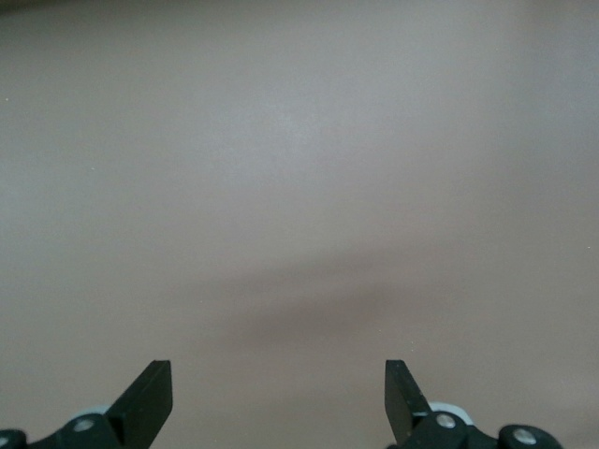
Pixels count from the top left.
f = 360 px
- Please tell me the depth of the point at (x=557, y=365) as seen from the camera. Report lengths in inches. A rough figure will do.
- I'd estimate 25 inches.
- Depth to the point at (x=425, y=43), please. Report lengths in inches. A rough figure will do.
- About 22 inches.
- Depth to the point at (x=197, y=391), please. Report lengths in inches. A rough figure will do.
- I'd say 25 inches.
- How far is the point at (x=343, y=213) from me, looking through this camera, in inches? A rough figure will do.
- It's about 24 inches away.
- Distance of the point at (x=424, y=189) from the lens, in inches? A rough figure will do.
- 24 inches or so.
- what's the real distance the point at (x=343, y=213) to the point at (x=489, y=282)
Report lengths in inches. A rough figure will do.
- It's about 11 inches.
